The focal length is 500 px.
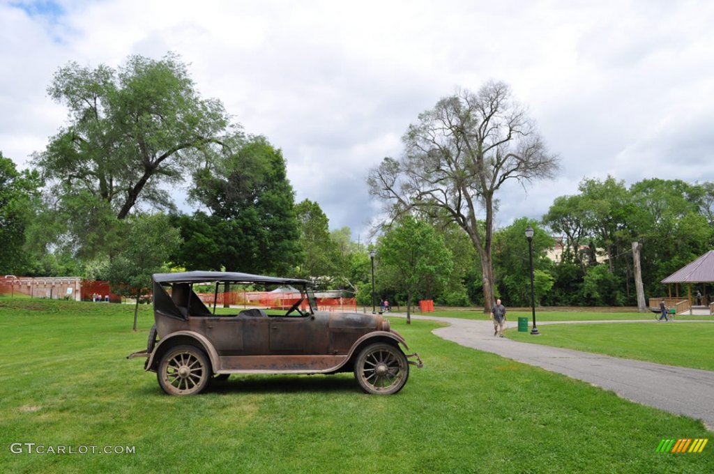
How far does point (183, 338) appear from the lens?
794 centimetres

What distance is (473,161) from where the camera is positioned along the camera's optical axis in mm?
40969

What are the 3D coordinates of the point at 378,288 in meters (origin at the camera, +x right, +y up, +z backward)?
(2.61, -6.38, -61.25)

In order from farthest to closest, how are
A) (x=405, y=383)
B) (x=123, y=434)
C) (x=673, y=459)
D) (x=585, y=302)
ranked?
(x=585, y=302) → (x=405, y=383) → (x=123, y=434) → (x=673, y=459)

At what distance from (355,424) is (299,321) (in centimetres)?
239

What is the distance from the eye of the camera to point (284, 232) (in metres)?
44.2

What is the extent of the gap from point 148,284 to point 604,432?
2094cm

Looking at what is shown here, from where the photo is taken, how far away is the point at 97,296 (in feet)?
186

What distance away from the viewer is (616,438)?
5.41m

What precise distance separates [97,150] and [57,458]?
103ft

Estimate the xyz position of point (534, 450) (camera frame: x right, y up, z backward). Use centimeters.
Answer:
(181, -218, -509)

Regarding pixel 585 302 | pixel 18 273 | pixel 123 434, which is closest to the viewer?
pixel 123 434

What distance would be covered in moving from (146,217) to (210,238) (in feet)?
45.2

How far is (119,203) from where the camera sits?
35.5 meters

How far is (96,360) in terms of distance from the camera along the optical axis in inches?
464

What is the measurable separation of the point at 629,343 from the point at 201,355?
18379 mm

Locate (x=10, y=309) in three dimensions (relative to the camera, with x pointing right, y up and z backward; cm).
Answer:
(-2205, -464, -3175)

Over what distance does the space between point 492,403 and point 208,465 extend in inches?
163

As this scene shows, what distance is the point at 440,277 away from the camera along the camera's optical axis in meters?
41.0

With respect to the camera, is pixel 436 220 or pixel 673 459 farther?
pixel 436 220

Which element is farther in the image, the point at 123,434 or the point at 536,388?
the point at 536,388

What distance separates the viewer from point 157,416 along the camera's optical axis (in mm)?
6508

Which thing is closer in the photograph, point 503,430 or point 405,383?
point 503,430
